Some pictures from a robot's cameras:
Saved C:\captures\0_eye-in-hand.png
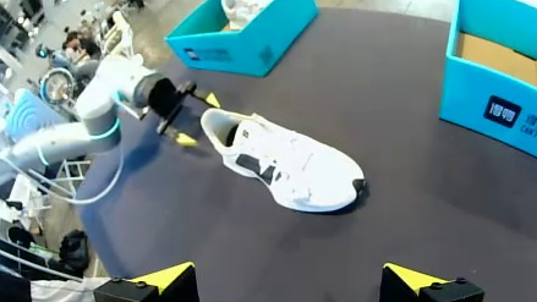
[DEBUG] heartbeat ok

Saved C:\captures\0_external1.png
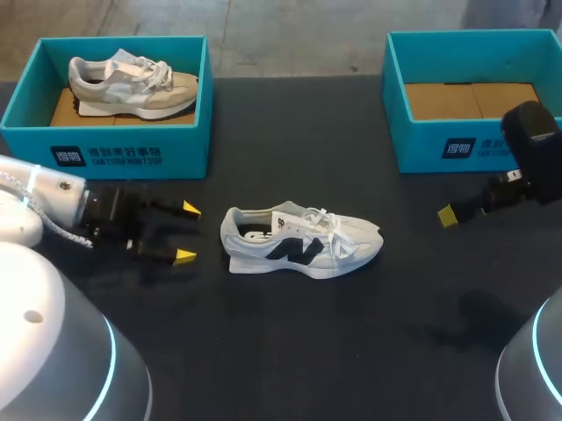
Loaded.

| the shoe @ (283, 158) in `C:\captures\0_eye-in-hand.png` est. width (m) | 0.102 |
